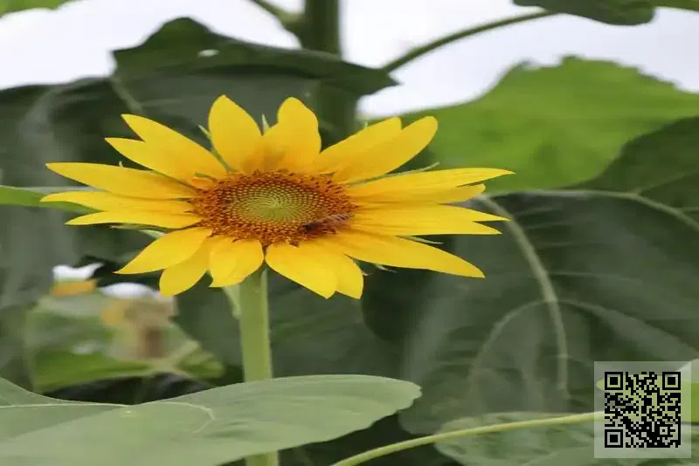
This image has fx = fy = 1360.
[INFO] camera-to-yellow petal near (398, 253) distance: 17.9 in
[INFO] length estimate for the flower disk center near (273, 207): 2.2 in
[INFO] the yellow petal near (398, 253) estimated length: 2.2 in
[INFO] the flower disk center near (273, 207) camera range: 19.0 in
[INFO] straight-line distance the flower disk center near (273, 207) to the yellow petal near (398, 253): 2.1 in
